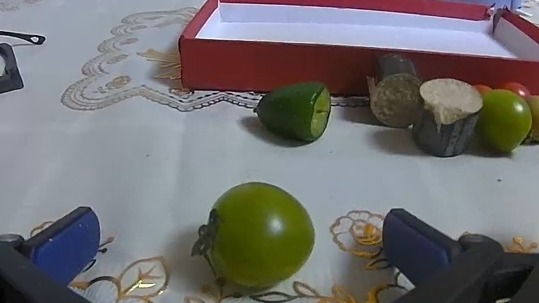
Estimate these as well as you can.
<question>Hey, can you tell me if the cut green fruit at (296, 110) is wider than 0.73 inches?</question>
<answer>yes</answer>
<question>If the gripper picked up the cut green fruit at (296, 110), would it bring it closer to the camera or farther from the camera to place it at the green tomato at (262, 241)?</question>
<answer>closer</answer>
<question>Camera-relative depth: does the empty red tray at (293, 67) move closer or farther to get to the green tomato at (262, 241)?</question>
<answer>closer</answer>
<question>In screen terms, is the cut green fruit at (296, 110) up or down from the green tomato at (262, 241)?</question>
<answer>up</answer>
